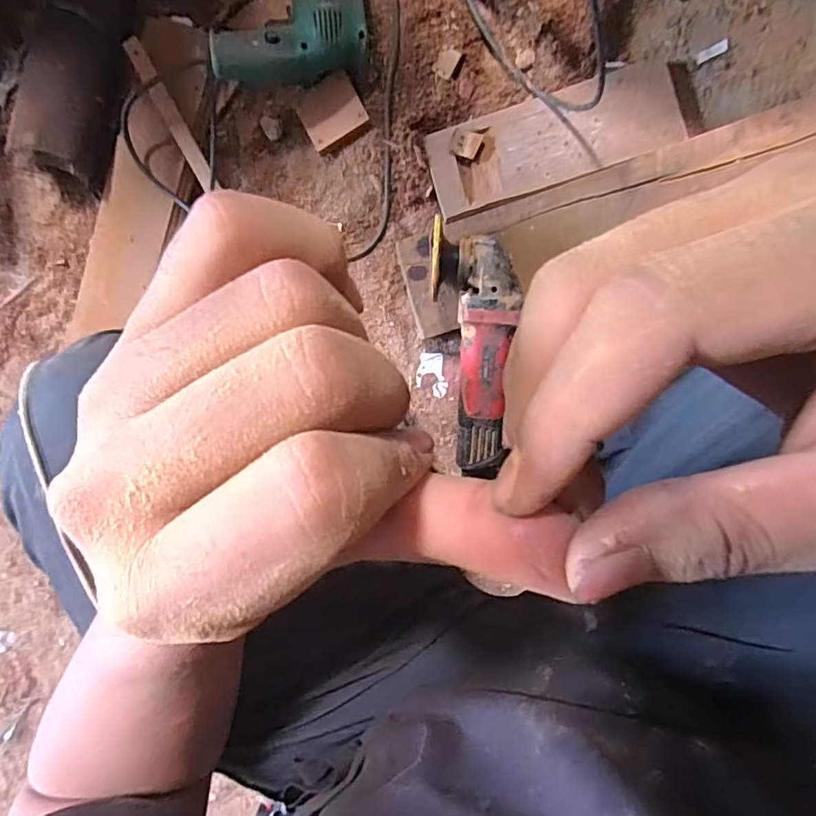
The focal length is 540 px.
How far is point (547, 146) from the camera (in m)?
0.638
